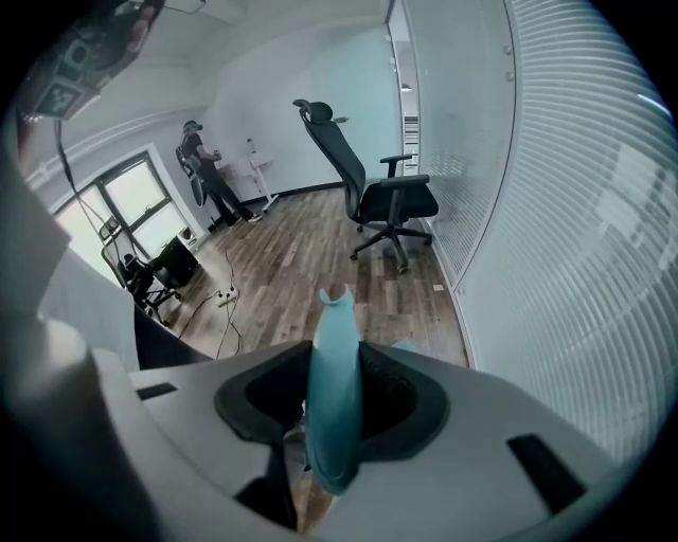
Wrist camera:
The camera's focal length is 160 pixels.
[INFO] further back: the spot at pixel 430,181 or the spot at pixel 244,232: The spot at pixel 244,232
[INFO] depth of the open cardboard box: Not found
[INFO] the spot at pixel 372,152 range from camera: 2.10 m
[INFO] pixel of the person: 207,169
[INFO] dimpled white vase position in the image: Not in view
